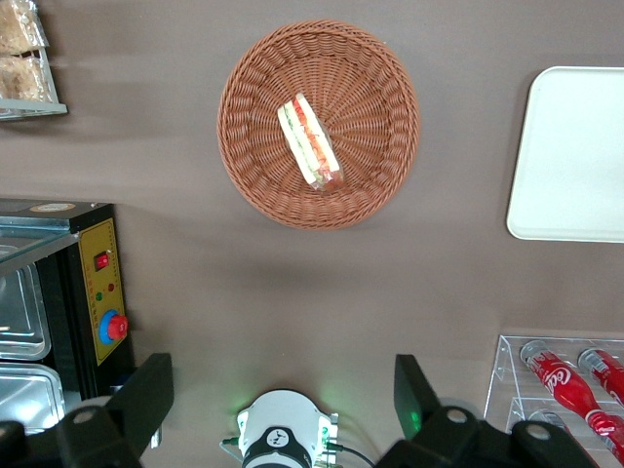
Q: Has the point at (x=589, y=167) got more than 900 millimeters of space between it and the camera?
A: No.
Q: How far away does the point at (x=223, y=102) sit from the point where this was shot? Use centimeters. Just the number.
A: 54
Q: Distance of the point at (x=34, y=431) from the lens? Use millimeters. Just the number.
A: 631
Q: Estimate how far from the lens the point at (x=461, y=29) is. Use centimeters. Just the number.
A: 55
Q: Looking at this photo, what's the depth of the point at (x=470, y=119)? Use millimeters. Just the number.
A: 584
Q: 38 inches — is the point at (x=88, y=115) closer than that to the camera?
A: Yes.
